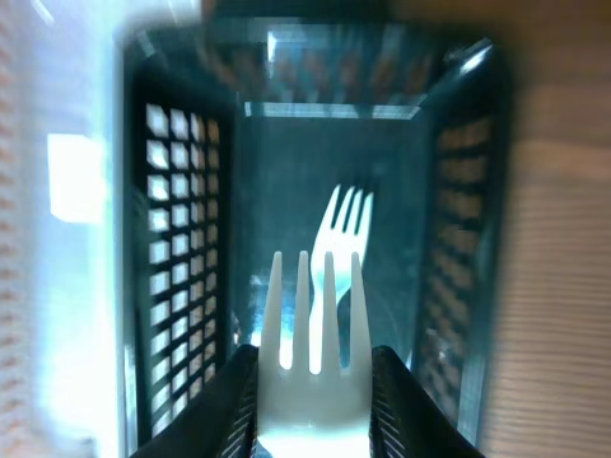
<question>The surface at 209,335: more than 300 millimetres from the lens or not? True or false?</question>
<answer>False</answer>
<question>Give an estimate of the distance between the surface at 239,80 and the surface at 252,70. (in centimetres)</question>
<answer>1.4</answer>
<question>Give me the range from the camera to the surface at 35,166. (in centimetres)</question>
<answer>23.6</answer>
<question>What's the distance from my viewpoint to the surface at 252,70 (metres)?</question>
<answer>0.158</answer>
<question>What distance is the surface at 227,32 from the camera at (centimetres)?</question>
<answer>12.4</answer>
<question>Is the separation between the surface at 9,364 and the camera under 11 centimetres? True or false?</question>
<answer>False</answer>
